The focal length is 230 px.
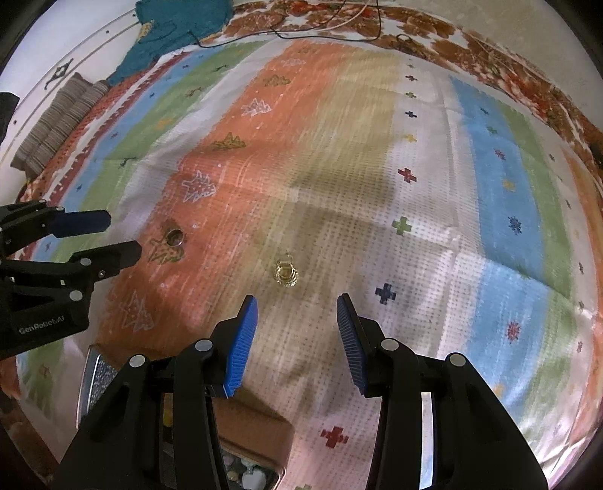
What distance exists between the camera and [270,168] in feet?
0.694

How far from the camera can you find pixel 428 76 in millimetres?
281

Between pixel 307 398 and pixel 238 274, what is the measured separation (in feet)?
0.354

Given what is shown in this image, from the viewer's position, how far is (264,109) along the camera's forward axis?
0.824 ft

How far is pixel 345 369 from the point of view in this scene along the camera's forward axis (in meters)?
0.143

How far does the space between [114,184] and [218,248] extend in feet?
0.659

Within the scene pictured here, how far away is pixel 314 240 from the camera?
183 millimetres

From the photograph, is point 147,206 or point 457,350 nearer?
point 457,350

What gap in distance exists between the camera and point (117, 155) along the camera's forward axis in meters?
0.252

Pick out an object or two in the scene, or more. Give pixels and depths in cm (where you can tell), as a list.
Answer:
- gold earring (287, 271): 17.6 cm
- gold ring (175, 237)
- jewelry box (241, 430): 12.5 cm

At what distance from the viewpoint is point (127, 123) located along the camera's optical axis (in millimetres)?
289

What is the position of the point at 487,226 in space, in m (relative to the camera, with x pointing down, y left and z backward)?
(-0.019, -0.183, -0.172)

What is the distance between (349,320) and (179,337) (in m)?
0.141

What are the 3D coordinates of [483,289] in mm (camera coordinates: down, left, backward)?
(37, -158, -152)

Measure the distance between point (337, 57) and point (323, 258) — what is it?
0.361 m

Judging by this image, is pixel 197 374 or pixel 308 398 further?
pixel 308 398

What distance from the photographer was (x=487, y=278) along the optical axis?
0.154m

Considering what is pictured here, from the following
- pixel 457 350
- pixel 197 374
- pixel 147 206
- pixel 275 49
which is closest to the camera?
pixel 197 374
